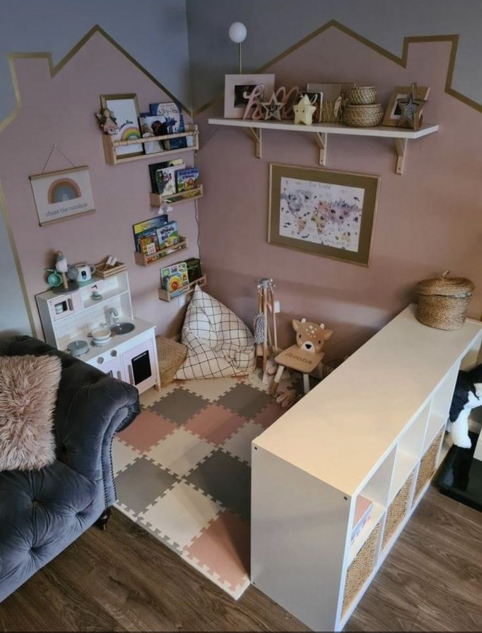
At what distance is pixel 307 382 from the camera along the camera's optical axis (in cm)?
304

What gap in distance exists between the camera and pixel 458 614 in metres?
1.93

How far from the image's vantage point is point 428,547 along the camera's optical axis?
2193 millimetres

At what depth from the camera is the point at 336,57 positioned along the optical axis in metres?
2.47

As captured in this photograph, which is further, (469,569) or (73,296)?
(73,296)

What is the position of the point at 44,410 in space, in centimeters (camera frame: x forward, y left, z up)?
(208, 84, -40)

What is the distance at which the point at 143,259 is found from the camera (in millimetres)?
3127

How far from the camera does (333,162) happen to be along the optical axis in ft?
8.84

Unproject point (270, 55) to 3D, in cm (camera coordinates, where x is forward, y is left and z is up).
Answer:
(270, -16, 144)

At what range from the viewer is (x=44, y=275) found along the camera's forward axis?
2.65m

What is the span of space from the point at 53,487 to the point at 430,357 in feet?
5.61

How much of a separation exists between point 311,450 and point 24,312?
1.73 meters

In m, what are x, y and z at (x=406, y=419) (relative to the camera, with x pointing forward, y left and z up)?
(1.84, -0.62, -0.39)

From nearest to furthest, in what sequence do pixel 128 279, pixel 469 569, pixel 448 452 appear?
pixel 469 569, pixel 448 452, pixel 128 279

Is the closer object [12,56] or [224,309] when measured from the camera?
[12,56]

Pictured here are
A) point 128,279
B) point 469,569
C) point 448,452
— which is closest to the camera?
point 469,569

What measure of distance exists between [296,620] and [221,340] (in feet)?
6.31

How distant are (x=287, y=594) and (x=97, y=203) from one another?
2.19 meters

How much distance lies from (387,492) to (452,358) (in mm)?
689

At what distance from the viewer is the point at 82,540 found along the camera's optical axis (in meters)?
2.25

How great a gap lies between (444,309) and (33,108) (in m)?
2.20

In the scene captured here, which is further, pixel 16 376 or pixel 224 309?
pixel 224 309

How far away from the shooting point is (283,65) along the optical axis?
2.67 meters
